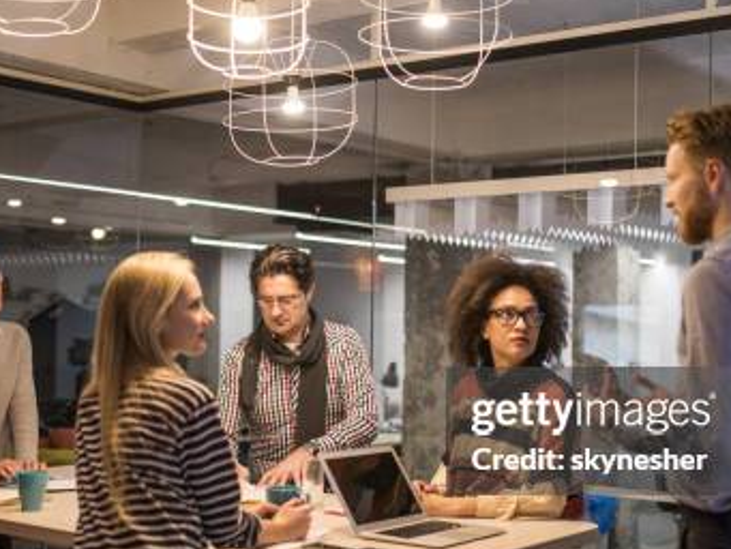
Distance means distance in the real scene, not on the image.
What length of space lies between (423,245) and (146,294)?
9.33 feet

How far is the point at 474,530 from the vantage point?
9.47 feet

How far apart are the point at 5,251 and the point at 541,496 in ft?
10.8

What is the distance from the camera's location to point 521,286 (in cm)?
332

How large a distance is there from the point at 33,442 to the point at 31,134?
2.21 meters

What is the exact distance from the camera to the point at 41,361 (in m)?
5.79

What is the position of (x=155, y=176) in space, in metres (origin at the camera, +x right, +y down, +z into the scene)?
(-1.09, -0.50, 6.24)

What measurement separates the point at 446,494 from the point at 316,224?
107 inches

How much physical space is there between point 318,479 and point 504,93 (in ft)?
7.23

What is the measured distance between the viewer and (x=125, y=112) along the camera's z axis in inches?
248

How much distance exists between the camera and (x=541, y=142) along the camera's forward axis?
16.1 feet

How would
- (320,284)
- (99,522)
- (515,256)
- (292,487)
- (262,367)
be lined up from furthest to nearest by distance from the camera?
(320,284)
(515,256)
(262,367)
(292,487)
(99,522)

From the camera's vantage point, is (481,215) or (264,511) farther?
(481,215)

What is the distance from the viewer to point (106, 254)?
235 inches

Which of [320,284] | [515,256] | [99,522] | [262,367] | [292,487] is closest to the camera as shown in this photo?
[99,522]

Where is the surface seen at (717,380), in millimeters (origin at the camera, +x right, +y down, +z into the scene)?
(626, 189, 2181)

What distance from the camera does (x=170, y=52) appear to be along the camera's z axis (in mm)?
6256

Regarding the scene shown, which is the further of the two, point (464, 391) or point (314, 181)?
point (314, 181)

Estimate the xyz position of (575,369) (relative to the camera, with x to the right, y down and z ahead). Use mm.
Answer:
(783, 356, 4547)

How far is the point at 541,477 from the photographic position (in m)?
3.23

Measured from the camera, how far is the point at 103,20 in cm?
607

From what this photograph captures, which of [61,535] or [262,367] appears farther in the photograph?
[262,367]

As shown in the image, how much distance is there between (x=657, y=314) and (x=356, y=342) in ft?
3.64
